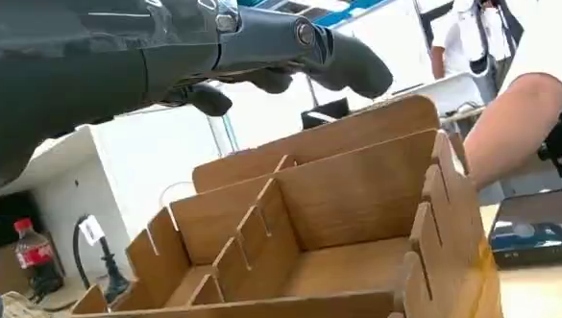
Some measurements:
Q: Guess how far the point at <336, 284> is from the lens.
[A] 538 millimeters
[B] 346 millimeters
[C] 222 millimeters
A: C
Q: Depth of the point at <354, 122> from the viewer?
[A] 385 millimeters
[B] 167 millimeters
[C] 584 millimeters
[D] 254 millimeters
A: D
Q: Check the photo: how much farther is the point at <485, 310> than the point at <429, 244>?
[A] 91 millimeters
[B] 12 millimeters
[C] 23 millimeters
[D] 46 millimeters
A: D
